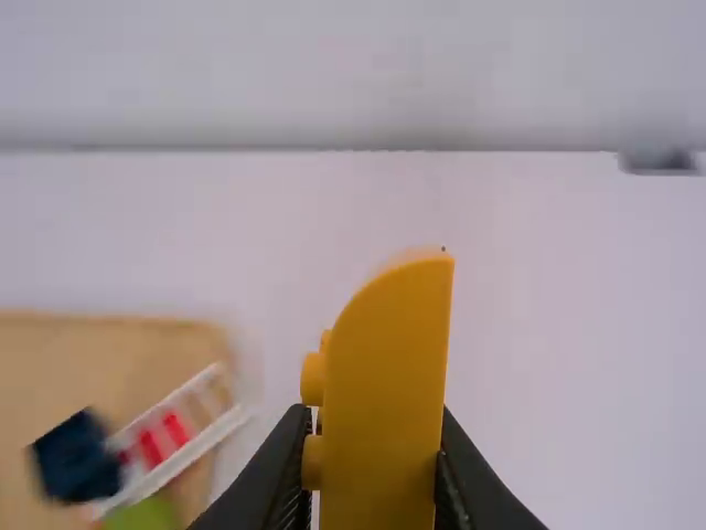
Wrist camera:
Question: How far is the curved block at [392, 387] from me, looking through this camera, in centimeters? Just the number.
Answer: 6.7

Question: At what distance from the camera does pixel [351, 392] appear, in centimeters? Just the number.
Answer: 6.7

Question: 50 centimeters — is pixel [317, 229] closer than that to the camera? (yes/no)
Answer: Yes

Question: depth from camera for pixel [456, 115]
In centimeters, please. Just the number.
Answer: 40.3

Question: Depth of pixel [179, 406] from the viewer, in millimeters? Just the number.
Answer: 264

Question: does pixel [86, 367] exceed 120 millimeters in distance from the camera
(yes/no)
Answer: Yes

